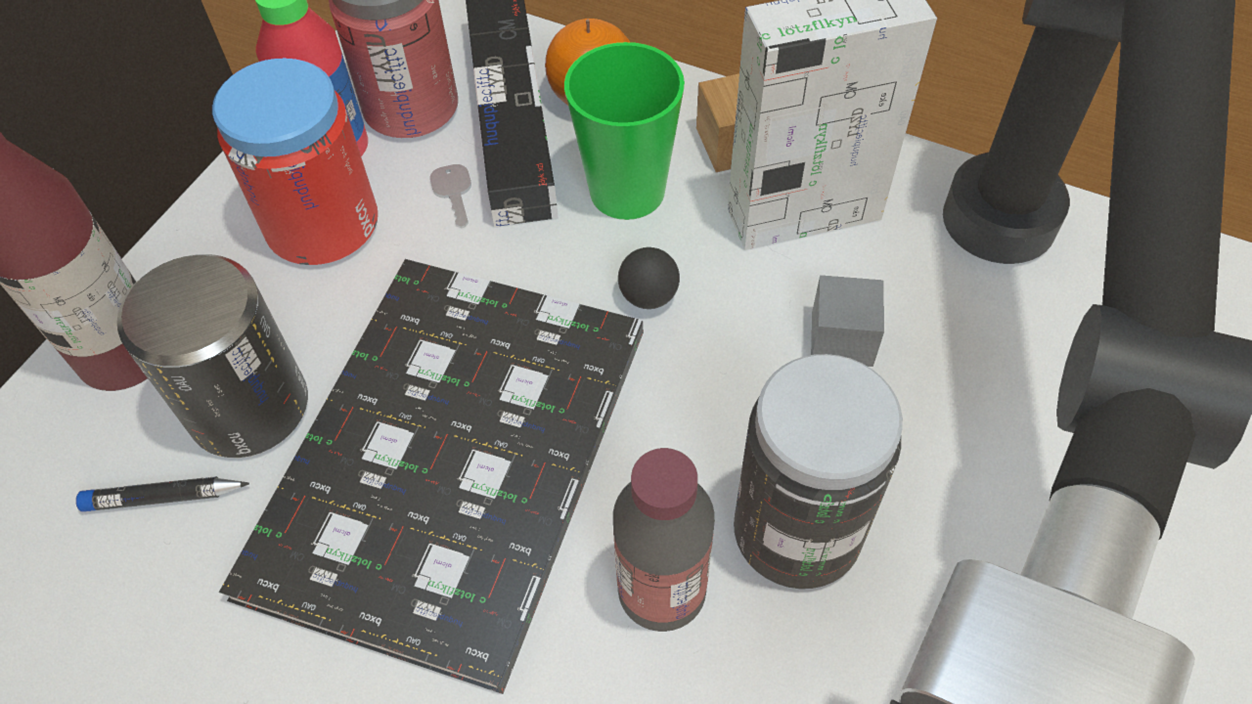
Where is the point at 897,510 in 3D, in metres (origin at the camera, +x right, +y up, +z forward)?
(0.156, -0.091, 0.616)

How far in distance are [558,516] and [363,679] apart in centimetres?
13.4

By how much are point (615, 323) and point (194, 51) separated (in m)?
0.664

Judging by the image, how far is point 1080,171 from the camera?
186.9 centimetres

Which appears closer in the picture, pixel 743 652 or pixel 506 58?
pixel 743 652

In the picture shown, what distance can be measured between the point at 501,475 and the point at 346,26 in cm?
31.7

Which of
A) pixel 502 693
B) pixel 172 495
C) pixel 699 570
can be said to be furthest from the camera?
pixel 172 495

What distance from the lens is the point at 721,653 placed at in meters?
0.573

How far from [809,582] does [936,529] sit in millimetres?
87

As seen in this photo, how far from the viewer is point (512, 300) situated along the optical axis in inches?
27.01

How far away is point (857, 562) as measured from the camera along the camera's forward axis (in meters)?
0.599

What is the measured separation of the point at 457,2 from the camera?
0.870m

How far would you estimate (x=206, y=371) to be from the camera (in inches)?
22.16

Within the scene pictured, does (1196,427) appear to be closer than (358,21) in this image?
Yes

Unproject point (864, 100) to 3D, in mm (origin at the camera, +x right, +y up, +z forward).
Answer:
(140, 148, 631)

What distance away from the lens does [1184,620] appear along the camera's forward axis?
578 mm

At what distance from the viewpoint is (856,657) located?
1.871ft
